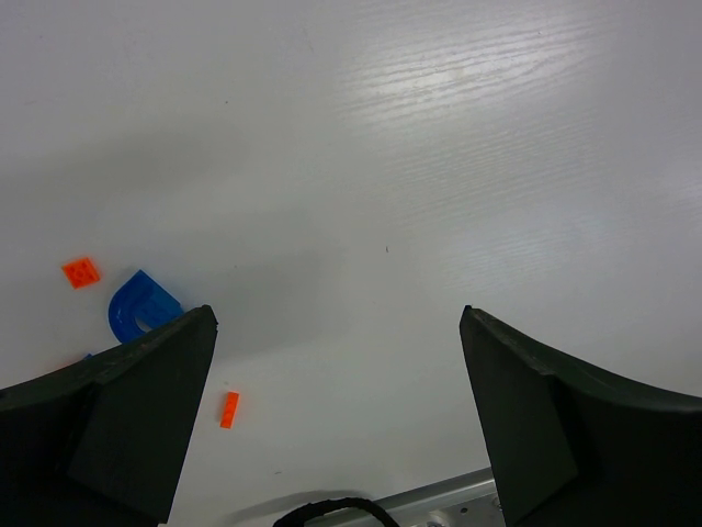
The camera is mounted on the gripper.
Describe the orange square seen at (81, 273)'s position with the gripper's fingertips as the reference point: three values x, y, z in mm, camera axes x right, y down, z forward.
Answer:
(-163, -12, 116)
how far away is the tiny orange bar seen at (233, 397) from the gripper's fingertips in x, y and z? use mm and camera axes x right, y down, z forward, measuring from the fingertips.
Answer:
(-79, 76, 153)
